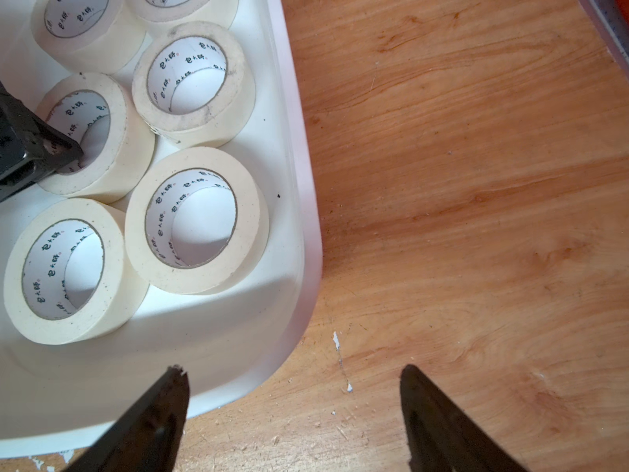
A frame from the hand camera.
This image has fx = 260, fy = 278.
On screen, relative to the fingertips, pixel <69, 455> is lower.
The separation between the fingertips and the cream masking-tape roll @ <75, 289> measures 21 centimetres.
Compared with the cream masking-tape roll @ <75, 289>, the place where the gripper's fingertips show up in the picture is lower.
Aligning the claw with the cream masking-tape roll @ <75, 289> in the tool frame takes 17 centimetres left and 4 centimetres down.
